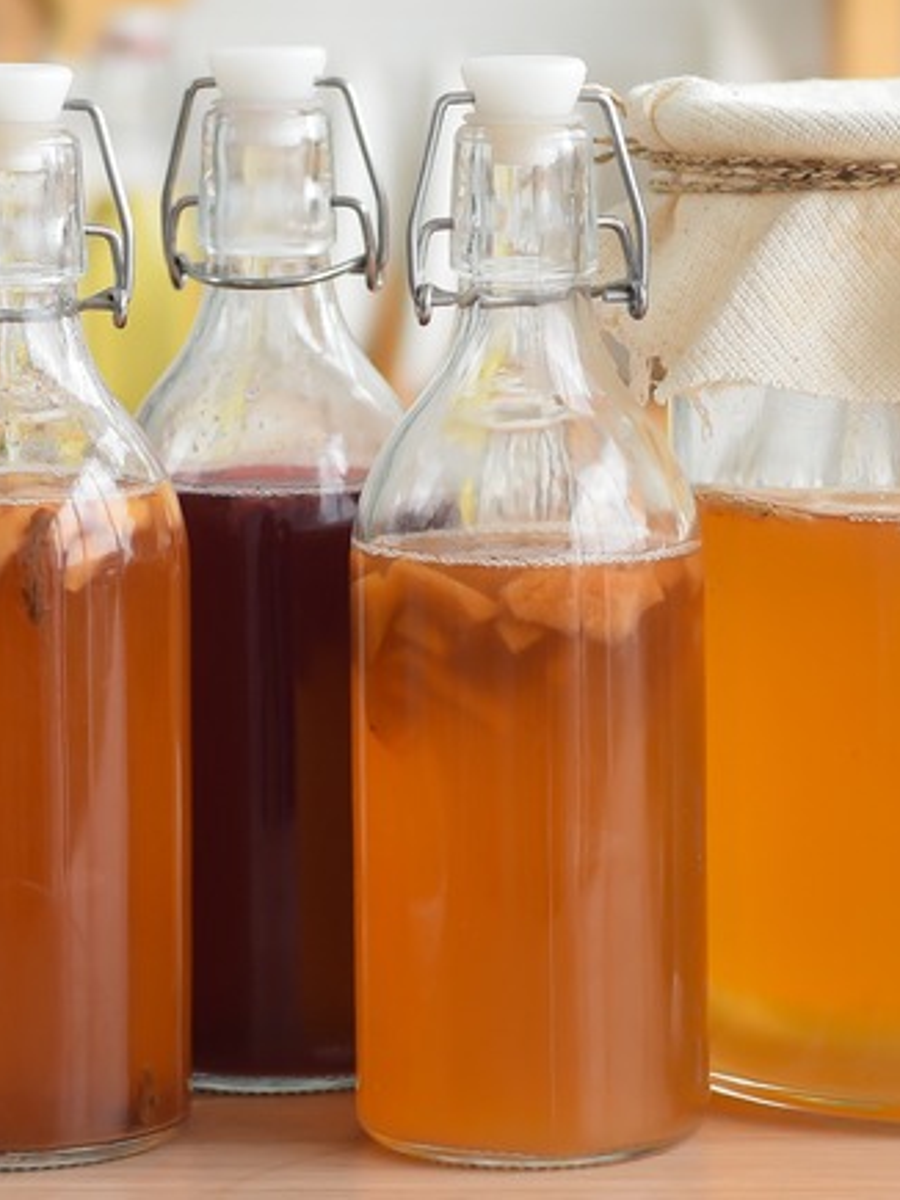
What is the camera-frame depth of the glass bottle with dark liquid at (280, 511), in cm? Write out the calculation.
Opposite edges: (273, 50), (266, 1096)
Real size parallel to the image plane ≈ 23.6 cm
Apparent size = √((273 - 266)² + (1096 - 50)²) = 1046 px
Focal length ≈ 5840 px
Depth = focal length · real size / apparent size = 5840 · 23.6 / 1046 = 131.8 cm
